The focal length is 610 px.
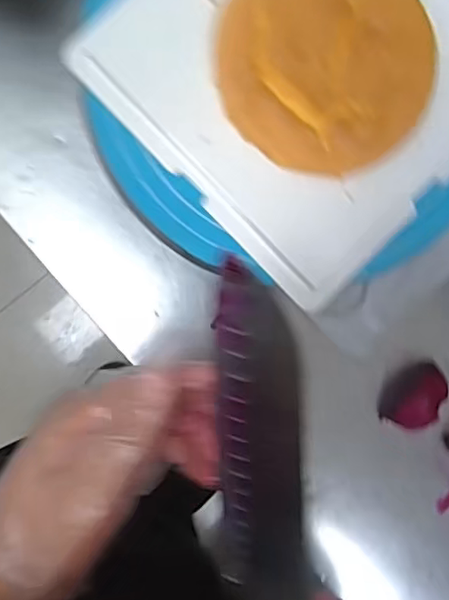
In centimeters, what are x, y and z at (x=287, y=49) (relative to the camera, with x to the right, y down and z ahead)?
(3.9, -15.6, 38.1)

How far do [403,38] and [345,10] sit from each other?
1.64 inches

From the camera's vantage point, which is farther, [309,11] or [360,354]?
[360,354]

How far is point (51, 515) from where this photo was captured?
9.28 inches

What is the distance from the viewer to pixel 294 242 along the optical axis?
1.332 feet

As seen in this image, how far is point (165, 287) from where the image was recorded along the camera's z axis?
54.9 cm

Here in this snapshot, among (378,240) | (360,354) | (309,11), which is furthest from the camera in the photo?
(360,354)

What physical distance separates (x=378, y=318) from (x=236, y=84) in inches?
10.61

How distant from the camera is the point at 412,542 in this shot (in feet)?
1.89

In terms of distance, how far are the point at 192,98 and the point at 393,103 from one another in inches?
5.08

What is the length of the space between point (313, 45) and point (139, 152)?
130 millimetres

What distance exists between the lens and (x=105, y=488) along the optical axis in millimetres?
238

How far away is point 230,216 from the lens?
40.8cm

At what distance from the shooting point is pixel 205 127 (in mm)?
393

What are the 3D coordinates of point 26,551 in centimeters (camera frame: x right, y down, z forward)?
(-7.7, 9.7, 23.5)

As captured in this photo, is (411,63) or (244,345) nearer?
(244,345)

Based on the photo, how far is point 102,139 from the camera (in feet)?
1.33

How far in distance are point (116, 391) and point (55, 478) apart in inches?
1.62

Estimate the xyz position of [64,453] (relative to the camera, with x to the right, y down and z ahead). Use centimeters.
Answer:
(-6.5, 6.2, 24.4)

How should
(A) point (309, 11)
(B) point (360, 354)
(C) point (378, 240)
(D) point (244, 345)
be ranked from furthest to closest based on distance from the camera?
1. (B) point (360, 354)
2. (C) point (378, 240)
3. (A) point (309, 11)
4. (D) point (244, 345)

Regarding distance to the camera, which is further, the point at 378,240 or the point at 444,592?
the point at 444,592

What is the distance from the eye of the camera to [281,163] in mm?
393

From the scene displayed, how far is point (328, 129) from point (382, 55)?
0.06 m
